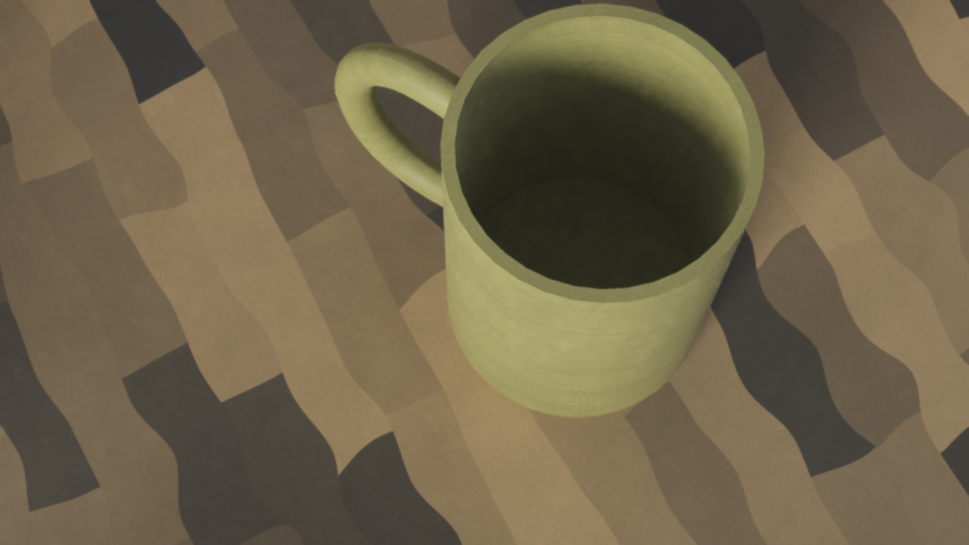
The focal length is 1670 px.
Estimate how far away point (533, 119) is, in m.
0.41
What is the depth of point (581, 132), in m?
0.43
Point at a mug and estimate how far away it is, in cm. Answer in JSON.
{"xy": [574, 194], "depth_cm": 45.4}
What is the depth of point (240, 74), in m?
0.47
